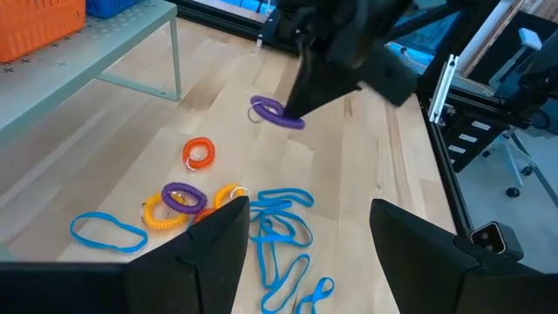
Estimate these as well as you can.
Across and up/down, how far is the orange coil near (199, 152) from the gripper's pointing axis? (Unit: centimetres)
12.0 cm to the left and 6.3 cm down
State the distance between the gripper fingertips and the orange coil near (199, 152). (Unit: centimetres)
29.0 cm
